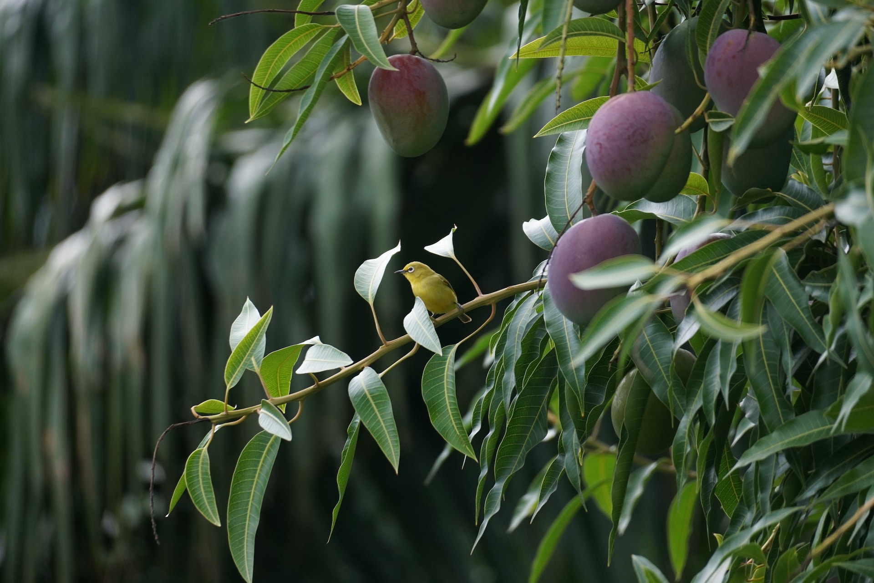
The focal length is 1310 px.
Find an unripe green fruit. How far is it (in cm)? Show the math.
Position in the image: (680, 72)
Edges: (676, 26), (689, 131)
Size in pixels = sqrt((689 - 676)^2 + (131 - 26)^2) = 106 px
Real size: about 10.0 cm
Depth = focal length * real size / size in pixels = 1310 * 10.0 / 106 = 123.6 cm
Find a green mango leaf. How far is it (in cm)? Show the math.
Position in the image: (521, 432)
Edges: (474, 546), (552, 350)
Size in pixels = sqrt((552 - 474)^2 + (546 - 350)^2) = 211 px
Real size: about 21.6 cm
Depth = focal length * real size / size in pixels = 1310 * 21.6 / 211 = 134.1 cm
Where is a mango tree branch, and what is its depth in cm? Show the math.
Position in the image: (381, 350)
Edges: (213, 421), (544, 280)
Size in pixels = sqrt((544 - 213)^2 + (421 - 280)^2) = 360 px
Real size: about 36.4 cm
Depth = focal length * real size / size in pixels = 1310 * 36.4 / 360 = 132.5 cm
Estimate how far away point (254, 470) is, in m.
1.285
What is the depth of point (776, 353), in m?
1.131
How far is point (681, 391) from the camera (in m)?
1.208
